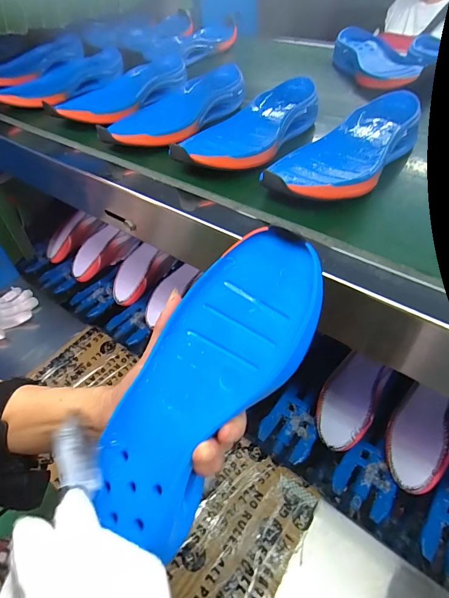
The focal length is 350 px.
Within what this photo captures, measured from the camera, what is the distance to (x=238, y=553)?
0.49 metres

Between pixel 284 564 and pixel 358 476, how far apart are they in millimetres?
183

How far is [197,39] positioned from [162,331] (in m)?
0.78

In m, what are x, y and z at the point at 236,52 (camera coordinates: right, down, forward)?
(0.028, -0.563, 0.807)

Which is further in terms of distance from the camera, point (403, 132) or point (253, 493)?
point (253, 493)

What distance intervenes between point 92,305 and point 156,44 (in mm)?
601

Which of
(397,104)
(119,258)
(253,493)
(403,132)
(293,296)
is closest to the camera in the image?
(293,296)

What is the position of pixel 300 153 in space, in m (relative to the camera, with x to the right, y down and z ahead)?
(0.091, -0.175, 0.424)

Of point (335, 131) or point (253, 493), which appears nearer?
point (335, 131)

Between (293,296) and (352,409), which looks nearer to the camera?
(293,296)

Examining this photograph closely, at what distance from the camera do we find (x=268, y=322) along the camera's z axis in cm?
25.8

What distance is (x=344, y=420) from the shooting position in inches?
24.10

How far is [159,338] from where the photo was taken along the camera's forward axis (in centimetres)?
28.5

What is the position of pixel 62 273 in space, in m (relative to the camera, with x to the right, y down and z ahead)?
(-0.429, -0.068, 0.939)

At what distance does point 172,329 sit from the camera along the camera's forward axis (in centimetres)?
28.4

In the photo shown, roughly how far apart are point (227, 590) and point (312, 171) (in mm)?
540

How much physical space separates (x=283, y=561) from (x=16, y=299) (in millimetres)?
752

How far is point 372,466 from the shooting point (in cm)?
58.4

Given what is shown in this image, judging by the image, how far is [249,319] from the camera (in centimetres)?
26.6

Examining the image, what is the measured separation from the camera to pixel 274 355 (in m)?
0.25

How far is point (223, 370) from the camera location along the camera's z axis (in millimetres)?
261

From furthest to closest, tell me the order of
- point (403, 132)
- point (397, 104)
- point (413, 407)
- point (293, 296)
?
1. point (413, 407)
2. point (397, 104)
3. point (403, 132)
4. point (293, 296)

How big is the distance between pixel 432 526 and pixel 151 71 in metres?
0.88
